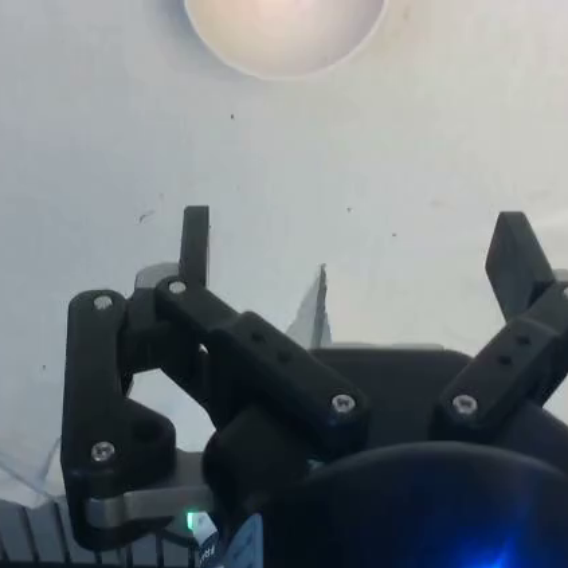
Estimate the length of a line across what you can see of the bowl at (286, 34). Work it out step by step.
Real size ≈ 9.8 cm
Edge pixels: (200, 39), (367, 39)
Size in pixels = 367 - 200 = 167 px
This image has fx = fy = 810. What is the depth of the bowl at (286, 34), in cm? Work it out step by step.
Depth = focal length · real size / size in pixels = 810 · 9.8 / 167 = 47.5 cm
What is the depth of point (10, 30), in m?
0.542
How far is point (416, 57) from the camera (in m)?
0.547
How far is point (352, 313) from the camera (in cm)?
72.0
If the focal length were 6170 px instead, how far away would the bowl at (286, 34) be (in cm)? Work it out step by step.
Depth = focal length · real size / size in pixels = 6170 · 9.8 / 167 = 362.1 cm
